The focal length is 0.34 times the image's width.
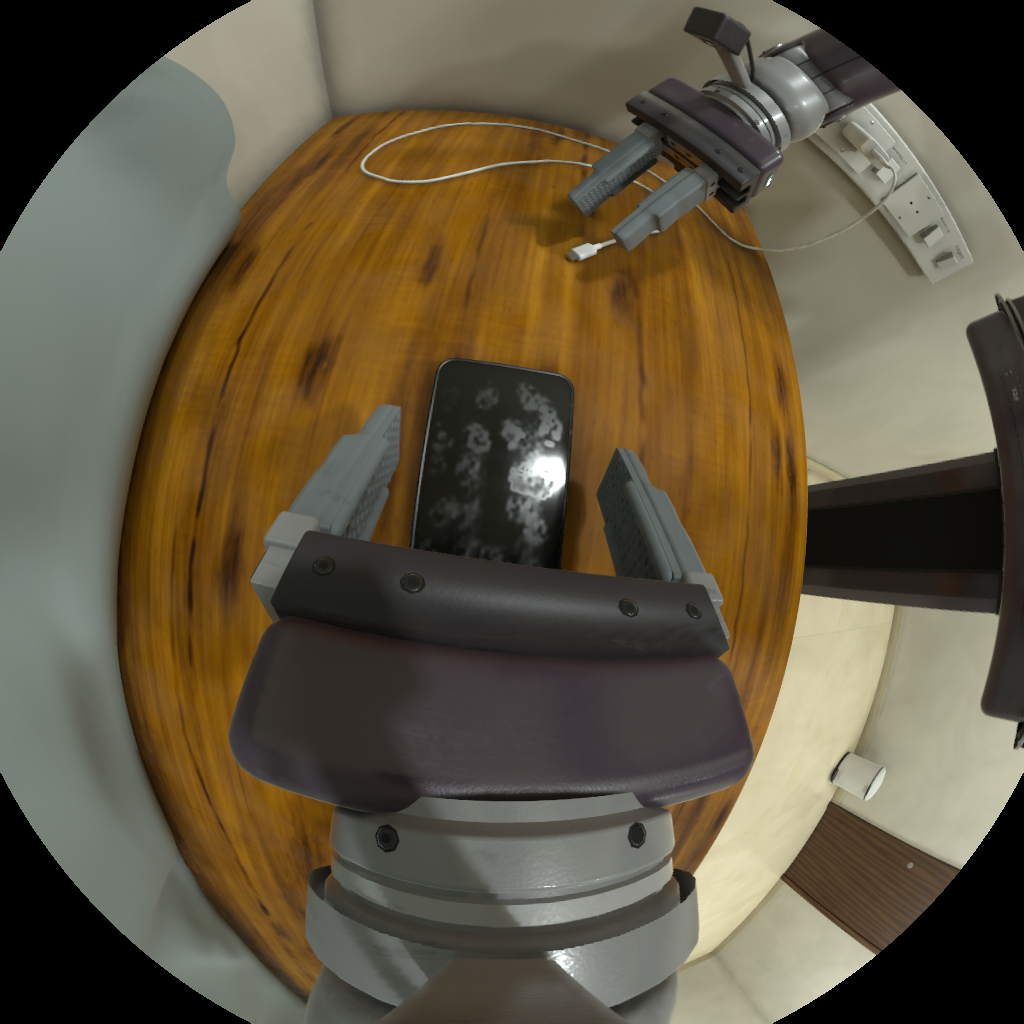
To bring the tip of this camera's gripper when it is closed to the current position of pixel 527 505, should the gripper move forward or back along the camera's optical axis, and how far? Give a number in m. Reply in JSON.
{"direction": "forward", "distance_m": 0.023}

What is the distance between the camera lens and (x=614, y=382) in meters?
0.198

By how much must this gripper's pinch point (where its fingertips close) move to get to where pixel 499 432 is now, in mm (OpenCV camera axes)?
(-4, -14, 24)

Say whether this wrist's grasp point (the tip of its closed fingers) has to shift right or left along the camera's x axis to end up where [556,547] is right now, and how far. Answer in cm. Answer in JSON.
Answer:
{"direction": "right", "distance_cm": 2.5}

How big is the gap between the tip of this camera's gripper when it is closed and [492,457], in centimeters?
2.3

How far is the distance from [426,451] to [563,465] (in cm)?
7.1

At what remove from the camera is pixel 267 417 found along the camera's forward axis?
0.166 meters

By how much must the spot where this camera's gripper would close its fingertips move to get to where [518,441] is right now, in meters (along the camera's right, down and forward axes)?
(0.006, -0.010, 0.024)

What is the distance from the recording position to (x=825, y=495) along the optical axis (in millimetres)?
513

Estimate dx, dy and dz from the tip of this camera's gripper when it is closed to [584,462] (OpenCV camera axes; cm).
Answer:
(4.4, -0.1, 4.0)

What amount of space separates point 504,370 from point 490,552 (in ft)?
0.320

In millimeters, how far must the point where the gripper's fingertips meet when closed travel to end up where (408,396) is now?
72

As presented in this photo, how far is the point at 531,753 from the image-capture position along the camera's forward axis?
4.1 cm

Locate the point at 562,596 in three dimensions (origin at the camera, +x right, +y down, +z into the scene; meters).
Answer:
(0.010, 0.017, 0.066)

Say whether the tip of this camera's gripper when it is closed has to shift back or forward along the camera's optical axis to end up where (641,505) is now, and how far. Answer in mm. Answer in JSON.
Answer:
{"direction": "back", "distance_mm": 34}

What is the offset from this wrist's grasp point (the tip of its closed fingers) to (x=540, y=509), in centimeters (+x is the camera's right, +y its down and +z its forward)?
(1.7, 2.5, 2.3)

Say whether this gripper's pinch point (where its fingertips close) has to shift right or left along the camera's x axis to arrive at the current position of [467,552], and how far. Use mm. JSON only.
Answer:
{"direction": "left", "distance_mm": 19}

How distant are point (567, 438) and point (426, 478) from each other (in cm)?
7.6

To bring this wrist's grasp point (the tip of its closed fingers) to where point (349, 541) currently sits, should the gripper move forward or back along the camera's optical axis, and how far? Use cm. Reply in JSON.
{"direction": "back", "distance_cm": 8.7}

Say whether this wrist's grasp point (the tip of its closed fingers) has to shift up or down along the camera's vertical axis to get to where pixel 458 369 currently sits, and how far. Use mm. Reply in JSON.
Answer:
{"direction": "up", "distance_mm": 50}
